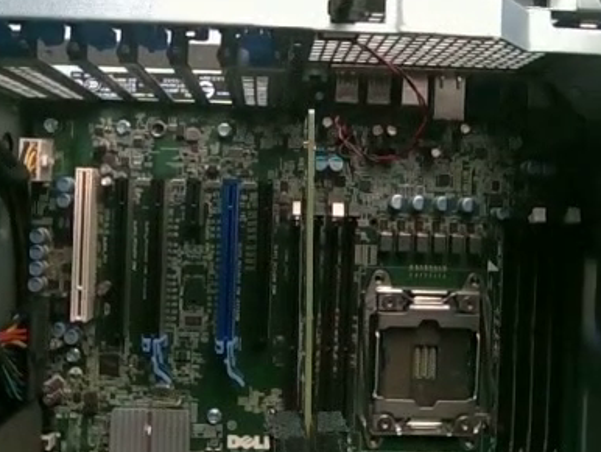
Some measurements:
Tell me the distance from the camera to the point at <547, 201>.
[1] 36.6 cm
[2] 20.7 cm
1

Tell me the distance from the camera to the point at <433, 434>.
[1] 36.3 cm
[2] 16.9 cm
1

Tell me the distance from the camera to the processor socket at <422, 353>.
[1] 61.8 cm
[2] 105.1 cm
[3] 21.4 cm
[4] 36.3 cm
4

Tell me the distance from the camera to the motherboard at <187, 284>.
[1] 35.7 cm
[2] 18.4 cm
1

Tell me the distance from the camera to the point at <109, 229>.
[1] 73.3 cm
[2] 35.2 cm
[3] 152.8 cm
2

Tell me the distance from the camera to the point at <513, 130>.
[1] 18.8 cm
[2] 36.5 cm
2

